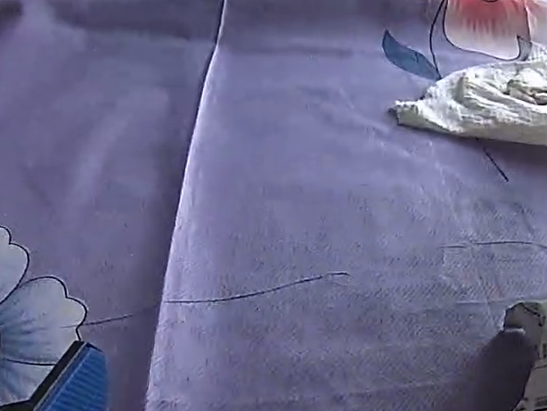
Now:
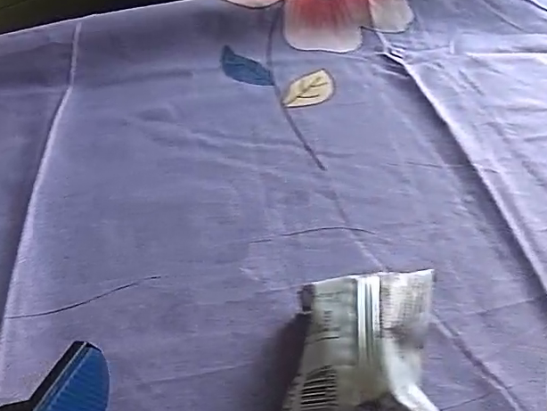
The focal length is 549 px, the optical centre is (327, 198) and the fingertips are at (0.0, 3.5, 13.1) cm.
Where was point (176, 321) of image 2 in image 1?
[371, 326]
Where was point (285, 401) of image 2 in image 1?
out of view
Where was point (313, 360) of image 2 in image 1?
[542, 385]
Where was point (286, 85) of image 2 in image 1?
[453, 83]
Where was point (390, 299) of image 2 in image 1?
out of view
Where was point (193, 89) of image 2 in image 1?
[354, 72]
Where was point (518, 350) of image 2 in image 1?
out of view
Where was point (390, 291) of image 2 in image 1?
out of view
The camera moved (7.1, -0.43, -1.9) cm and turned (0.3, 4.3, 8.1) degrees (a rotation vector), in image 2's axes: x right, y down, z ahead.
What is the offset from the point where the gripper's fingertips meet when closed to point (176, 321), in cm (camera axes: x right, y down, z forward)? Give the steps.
Match in image 1: (371, 326)
Lens distortion: small
Without the rotation = (371, 326) rotated by (-0.3, -4.3, -8.1) degrees = (348, 324)
Shift in x = 348 − 176 = 172 px
Pixels from centre = 348 − 327 = 21 px
Depth = (focal length × move right − pixels from centre × move ahead) / shift = (549 × 7.1 − 21 × (-1.9)) / 172 = (3897.9 − (-39.9)) / 172 = 3937.8 / 172 = 22.9 cm
Right of the camera ≈ -6.5 cm
Down from the camera ≈ 5.3 cm
From the fingertips = (right, down, depth) − fingertips = (-6.5, 5.3, 22.9) − (0.0, 3.5, 13.1) = (-6.5, 1.8, 9.8) cm
Would the fingertips close on that exact spot? no
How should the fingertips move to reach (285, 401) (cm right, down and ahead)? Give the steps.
Match in image 1: out of view, so can't triangulate
Estimated depth ≈ 18.3 cm
Right of the camera ≈ -1.5 cm
Down from the camera ≈ 7.1 cm
From the fingertips = (right, down, depth) − fingertips = (-1.5, 7.1, 18.3) − (0.0, 3.5, 13.1) = (-1.5, 3.6, 5.2) cm
Would the fingertips close on that exact spot? no
